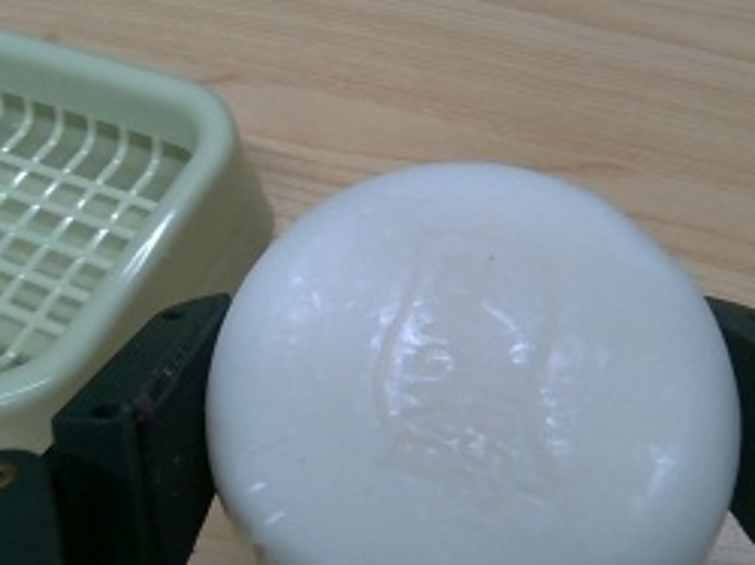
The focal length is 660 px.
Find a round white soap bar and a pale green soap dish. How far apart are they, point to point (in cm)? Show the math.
Round white soap bar: pixel (475, 412), depth ~ 7.0 cm
Pale green soap dish: pixel (13, 200), depth ~ 15.4 cm
Gap across the image ~ 10.6 cm
Depth gap = 15.4 - 7.0 = 8.4 cm
Distance = sqrt(gap across the image**2 + depth gap**2) = sqrt(10.6**2 + 8.4**2) = 13.5 cm
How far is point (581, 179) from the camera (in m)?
0.171
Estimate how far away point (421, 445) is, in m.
0.068
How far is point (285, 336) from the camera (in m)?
0.074
